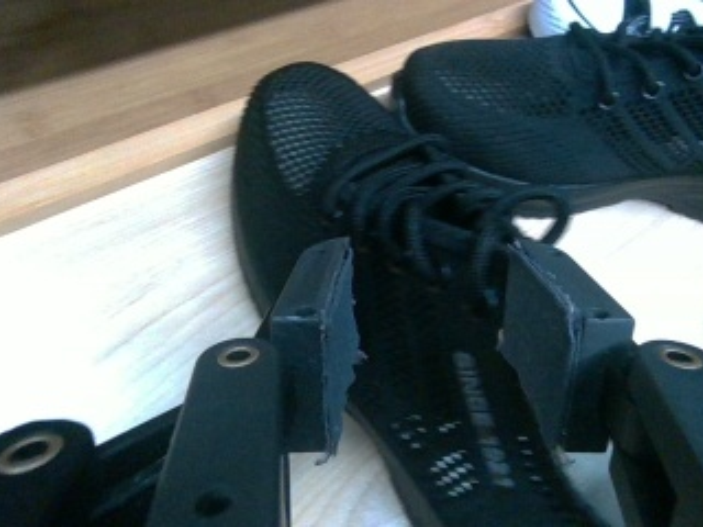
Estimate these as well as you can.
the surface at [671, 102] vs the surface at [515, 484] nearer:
The surface at [515, 484].
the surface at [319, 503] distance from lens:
0.191m.
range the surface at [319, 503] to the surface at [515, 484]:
0.098m.
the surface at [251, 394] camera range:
0.065m.
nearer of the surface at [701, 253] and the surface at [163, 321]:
The surface at [163, 321].
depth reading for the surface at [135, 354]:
0.211m.
